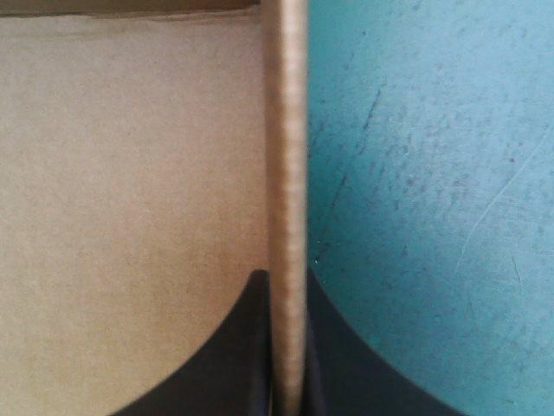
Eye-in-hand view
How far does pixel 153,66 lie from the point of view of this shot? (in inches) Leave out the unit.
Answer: 6.5
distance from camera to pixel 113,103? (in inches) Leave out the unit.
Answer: 6.7
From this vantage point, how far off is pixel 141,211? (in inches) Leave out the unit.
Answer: 7.0
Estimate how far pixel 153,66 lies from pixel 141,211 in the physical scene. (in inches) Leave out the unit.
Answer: 2.3
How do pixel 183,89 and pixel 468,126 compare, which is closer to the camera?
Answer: pixel 183,89
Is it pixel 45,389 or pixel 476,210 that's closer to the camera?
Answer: pixel 45,389
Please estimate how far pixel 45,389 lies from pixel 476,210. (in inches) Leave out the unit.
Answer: 9.1
